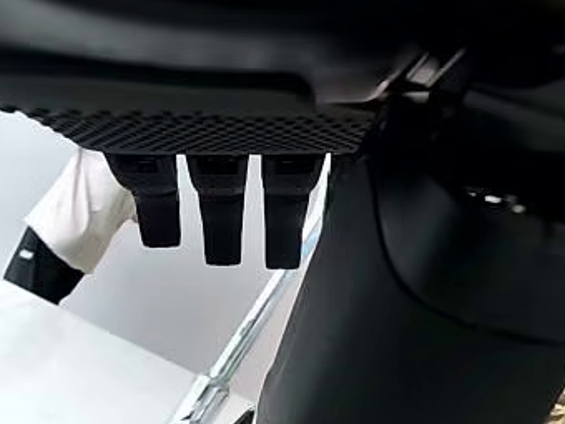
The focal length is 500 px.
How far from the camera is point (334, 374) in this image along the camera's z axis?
2.86 inches

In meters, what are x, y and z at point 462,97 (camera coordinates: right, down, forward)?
(0.020, -0.013, 0.058)

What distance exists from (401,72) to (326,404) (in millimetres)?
48

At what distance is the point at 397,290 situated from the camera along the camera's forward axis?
0.207ft

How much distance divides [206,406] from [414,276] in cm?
47.8

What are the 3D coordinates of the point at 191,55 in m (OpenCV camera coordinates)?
(-0.011, -0.018, 0.060)

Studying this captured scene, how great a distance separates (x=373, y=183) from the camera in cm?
6.3

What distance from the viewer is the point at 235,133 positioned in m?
0.084

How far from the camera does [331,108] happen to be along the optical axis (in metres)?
0.074

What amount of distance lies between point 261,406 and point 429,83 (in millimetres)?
59

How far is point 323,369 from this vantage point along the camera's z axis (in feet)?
0.241

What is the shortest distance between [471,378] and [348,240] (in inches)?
0.95

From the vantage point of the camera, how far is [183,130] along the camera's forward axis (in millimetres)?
84

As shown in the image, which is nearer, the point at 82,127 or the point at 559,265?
the point at 559,265

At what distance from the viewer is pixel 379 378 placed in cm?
7.0

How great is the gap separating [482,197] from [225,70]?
33 millimetres

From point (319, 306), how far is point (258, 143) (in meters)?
0.031

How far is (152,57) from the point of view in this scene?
6.1 cm

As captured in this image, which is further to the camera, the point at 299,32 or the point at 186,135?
the point at 186,135

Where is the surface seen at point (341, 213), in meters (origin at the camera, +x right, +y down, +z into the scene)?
(0.008, 0.000, 0.068)

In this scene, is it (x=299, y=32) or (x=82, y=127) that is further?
(x=82, y=127)
